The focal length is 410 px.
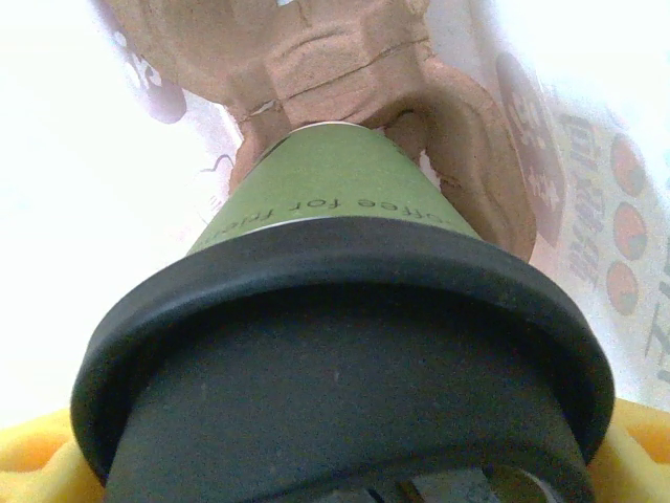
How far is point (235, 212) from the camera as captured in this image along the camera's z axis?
0.085 m

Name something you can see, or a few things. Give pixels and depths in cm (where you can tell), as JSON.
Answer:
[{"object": "takeout coffee cup", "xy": [335, 210]}, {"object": "brown cardboard cup carrier", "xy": [344, 62], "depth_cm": 14.0}]

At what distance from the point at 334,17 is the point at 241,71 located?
0.124ft

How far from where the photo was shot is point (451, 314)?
0.062 meters

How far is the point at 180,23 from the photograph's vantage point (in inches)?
5.63

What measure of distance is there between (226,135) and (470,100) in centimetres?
10.6

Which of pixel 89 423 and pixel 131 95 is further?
pixel 131 95

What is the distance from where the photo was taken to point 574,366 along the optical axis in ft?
0.220

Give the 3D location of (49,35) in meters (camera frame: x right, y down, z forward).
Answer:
(-0.121, -0.094, 0.174)

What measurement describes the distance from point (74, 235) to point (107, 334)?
19.1 cm

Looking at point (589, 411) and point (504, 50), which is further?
point (504, 50)

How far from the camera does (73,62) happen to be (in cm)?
17.8

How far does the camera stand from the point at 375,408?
0.051 m

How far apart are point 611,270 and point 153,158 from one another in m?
0.233

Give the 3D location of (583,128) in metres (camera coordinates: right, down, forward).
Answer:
(0.108, -0.055, 0.178)

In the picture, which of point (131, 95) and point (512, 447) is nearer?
point (512, 447)

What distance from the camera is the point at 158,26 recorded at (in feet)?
0.469

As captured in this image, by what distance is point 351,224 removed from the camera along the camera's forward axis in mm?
61
